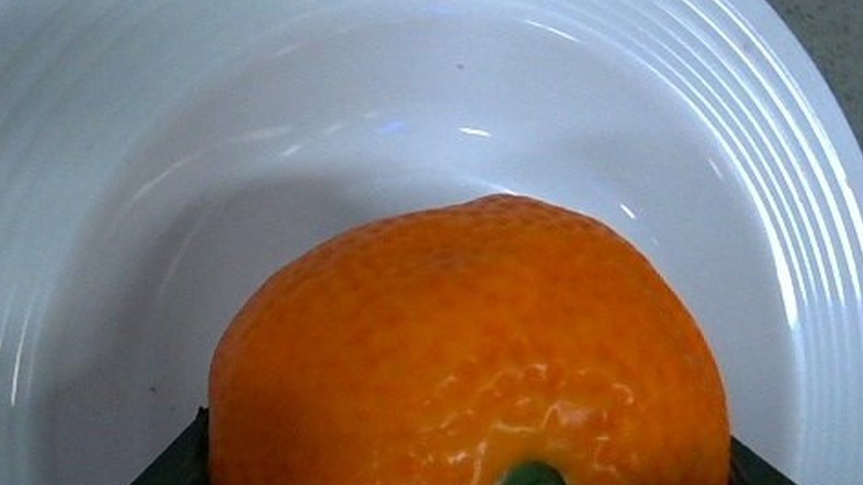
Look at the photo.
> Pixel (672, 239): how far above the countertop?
2.4 centimetres.
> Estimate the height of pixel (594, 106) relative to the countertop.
2.7 centimetres.
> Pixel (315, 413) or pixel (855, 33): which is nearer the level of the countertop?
Pixel (855, 33).
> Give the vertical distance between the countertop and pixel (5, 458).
2.9 centimetres.
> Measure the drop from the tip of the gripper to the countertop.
6.0 centimetres.
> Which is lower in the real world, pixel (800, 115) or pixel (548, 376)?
Pixel (800, 115).
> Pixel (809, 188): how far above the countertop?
3.7 centimetres.
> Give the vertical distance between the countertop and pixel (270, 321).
6.7 centimetres.
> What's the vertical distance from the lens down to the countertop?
15.4 centimetres.
